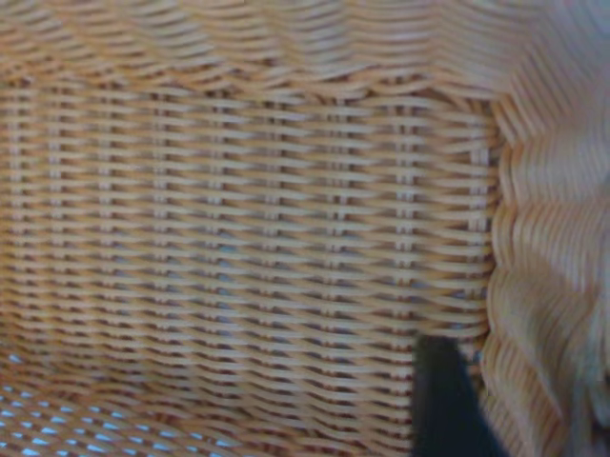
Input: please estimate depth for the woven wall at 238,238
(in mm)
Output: 213 mm
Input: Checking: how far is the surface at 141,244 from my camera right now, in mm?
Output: 228 mm
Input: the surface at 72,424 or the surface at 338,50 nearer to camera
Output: The surface at 338,50
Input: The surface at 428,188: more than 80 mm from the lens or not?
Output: Yes
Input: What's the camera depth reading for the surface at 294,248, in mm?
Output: 205 mm
